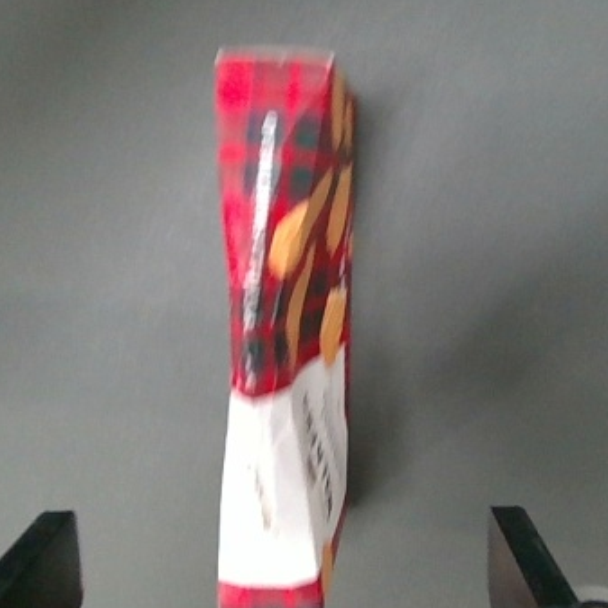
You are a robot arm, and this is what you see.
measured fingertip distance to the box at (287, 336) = 109 millimeters
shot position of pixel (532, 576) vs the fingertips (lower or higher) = lower
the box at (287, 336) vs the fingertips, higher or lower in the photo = higher
